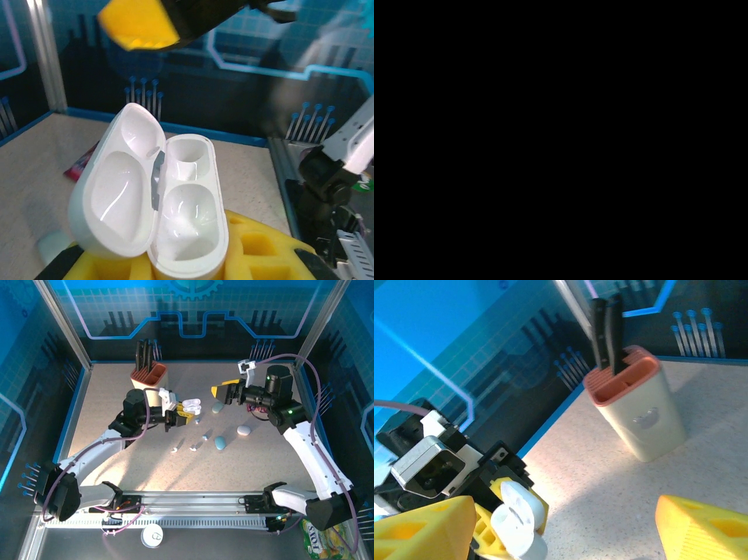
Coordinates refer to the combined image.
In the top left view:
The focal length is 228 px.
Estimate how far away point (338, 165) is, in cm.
36.9
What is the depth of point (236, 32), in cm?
60.4
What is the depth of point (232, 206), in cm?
47.8
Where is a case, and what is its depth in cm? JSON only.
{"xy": [175, 204], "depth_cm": 6.9}
